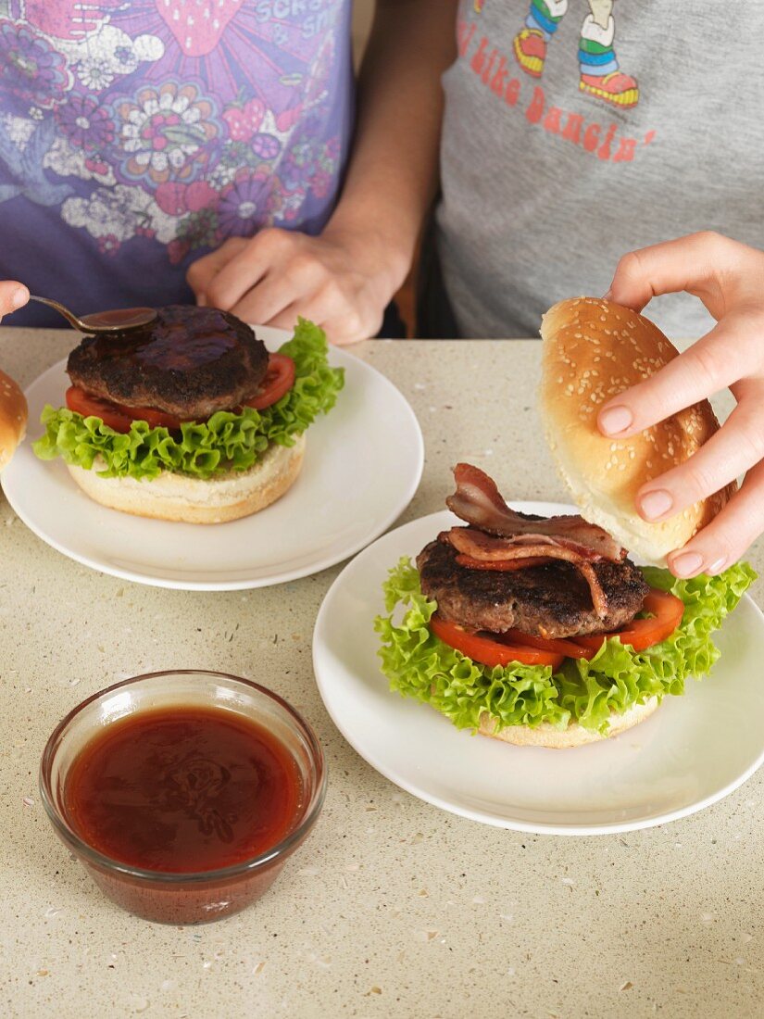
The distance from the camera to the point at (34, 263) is 1.03 m.
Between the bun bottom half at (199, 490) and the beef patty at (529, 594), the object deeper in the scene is the bun bottom half.
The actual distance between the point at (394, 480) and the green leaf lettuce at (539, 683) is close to 0.21 m.
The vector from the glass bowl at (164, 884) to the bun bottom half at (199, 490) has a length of 0.30 m.
